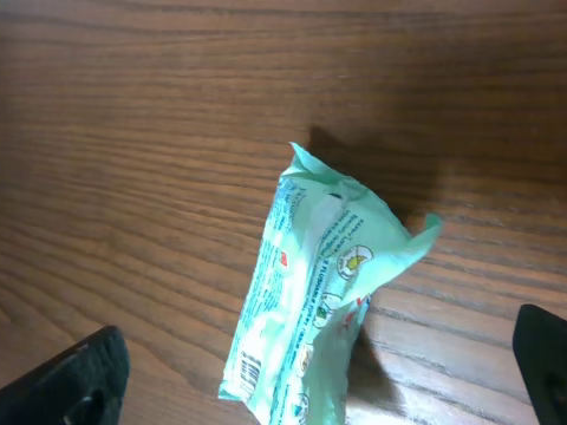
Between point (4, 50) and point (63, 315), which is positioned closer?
point (63, 315)

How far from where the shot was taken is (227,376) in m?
0.181

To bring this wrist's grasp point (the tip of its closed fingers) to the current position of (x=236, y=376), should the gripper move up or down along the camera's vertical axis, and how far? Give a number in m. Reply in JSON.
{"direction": "down", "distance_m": 0.037}

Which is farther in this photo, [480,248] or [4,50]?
[4,50]

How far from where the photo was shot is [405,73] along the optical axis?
16.0cm

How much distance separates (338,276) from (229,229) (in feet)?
0.287

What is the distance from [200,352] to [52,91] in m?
0.198

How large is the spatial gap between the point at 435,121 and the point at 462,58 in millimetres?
27

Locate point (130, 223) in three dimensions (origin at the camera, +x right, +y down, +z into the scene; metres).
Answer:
(-0.090, 0.007, 0.232)

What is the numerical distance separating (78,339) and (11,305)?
7.2 cm

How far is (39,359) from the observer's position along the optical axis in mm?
272

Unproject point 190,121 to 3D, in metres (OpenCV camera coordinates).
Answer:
(-0.050, -0.050, 0.212)

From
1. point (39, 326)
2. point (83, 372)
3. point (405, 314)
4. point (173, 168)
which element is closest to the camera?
point (83, 372)

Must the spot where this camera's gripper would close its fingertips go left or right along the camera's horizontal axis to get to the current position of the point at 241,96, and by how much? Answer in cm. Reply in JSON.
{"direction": "left", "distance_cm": 2.7}

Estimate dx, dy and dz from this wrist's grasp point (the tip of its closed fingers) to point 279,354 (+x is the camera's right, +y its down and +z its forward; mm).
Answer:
(-8, 20, 52)

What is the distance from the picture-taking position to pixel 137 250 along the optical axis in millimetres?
230

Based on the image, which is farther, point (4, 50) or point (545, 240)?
point (4, 50)

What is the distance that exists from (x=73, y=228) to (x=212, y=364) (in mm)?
129

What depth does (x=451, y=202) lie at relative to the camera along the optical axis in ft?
0.498

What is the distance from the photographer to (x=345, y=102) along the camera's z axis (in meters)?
0.172

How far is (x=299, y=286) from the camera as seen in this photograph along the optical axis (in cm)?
13.8

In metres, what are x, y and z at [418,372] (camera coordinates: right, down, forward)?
(0.057, 0.068, 0.158)

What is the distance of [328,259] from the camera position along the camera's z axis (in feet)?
0.422

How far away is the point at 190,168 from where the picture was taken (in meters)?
0.212

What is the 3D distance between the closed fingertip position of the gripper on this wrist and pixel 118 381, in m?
0.046

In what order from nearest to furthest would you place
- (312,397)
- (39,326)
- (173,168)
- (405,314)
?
(312,397) < (405,314) < (173,168) < (39,326)

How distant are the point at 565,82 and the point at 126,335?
0.828 feet
